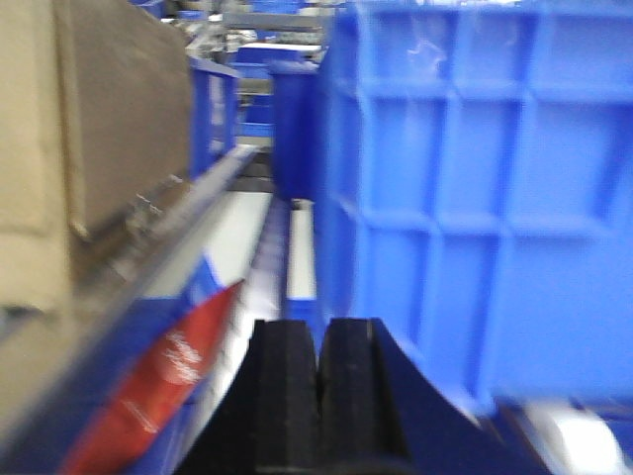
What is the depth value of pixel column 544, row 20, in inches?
7.0 inches
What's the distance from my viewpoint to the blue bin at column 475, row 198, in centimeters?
19.9 centimeters
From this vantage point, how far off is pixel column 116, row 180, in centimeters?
36.2 centimeters
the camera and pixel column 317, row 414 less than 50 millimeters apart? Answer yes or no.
no
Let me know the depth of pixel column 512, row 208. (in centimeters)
20.1 centimeters
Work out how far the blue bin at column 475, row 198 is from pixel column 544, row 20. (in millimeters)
69 millimeters
